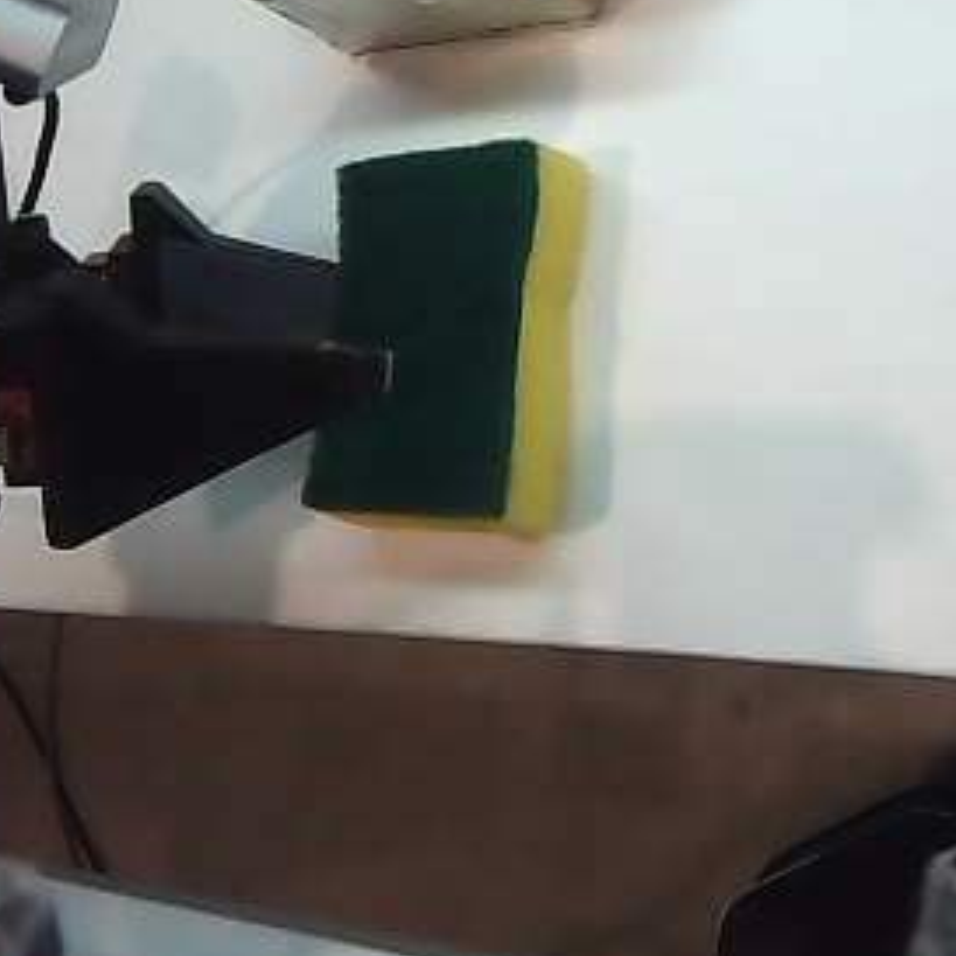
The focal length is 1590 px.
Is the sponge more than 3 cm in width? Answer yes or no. Yes
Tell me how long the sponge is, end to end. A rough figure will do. 10 cm
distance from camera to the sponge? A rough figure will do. 43 cm
